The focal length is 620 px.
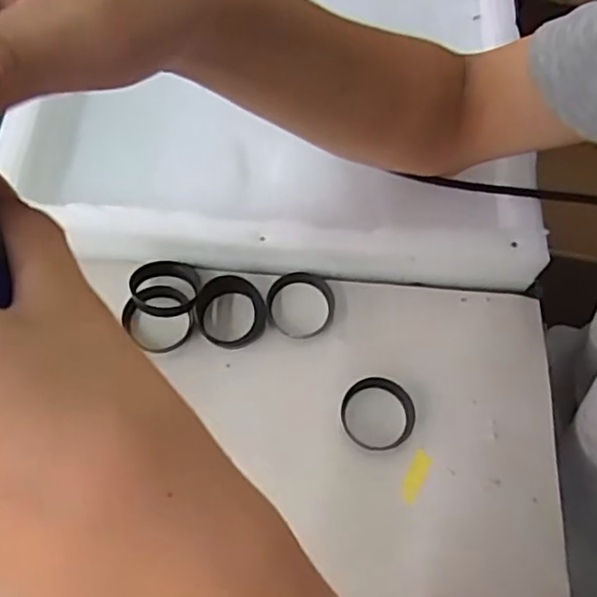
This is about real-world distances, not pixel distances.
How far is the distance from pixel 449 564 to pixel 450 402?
0.094 m

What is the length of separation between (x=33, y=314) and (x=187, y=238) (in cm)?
23.2

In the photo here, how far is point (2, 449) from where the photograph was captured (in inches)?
4.92

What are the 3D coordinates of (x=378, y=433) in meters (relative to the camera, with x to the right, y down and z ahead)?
(0.048, 0.081, 0.374)

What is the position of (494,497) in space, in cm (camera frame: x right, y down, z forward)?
(11.5, 11.7, 36.6)

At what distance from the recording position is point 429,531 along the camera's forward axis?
0.359 meters

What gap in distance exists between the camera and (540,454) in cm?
37.6

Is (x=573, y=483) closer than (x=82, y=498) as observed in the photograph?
No

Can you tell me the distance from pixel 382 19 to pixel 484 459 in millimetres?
364

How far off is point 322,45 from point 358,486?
238 millimetres

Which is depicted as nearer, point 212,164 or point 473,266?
point 473,266

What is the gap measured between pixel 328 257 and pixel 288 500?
0.148m

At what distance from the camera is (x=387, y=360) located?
398 mm

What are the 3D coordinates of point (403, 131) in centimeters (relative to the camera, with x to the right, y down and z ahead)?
(5.9, -9.3, 34.8)

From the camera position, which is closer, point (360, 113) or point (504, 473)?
point (360, 113)

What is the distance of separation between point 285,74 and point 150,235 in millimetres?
149

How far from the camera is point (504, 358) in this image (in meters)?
0.402

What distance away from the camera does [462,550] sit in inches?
14.04

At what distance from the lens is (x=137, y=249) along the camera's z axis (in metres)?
0.396

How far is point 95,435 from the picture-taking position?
13.3 centimetres

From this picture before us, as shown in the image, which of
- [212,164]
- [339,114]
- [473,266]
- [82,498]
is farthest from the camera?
[212,164]

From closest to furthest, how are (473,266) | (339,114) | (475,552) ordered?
(339,114), (475,552), (473,266)

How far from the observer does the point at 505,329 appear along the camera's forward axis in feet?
1.340
